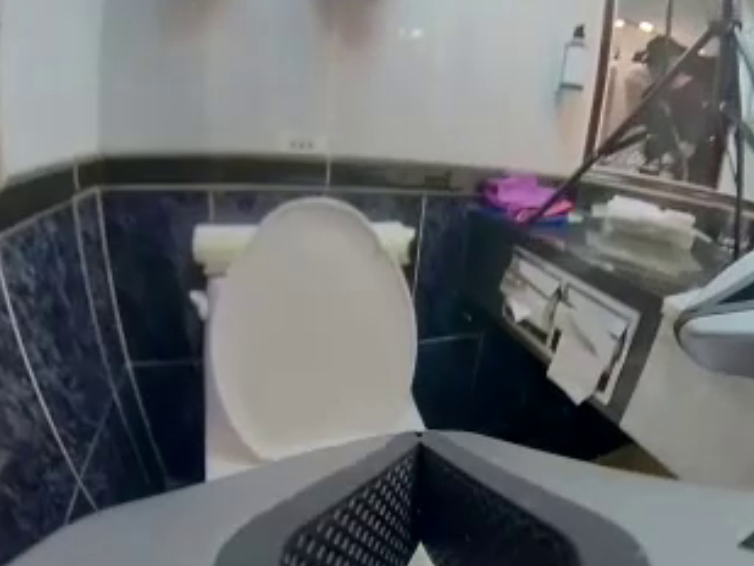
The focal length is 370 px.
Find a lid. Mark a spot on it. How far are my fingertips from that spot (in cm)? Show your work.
Where the fingertips would meet: at (442, 418), depth ≈ 11.0 cm
Lid: at (311, 335), depth ≈ 60.6 cm
Ahead = object depth - fingertip depth = 60.6 - 11.0 = 49.6 cm
Right of the fingertips ≈ -18.8 cm
Down from the fingertips ≈ 9.4 cm
Total distance = sqrt(ahead^2 + right^2 + down^2) = sqrt(49.6^2 + (-18.8)^2 + 9.4^2) = 53.9 cm
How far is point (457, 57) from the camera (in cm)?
76.3
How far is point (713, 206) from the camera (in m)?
0.801
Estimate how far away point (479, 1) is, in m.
0.735
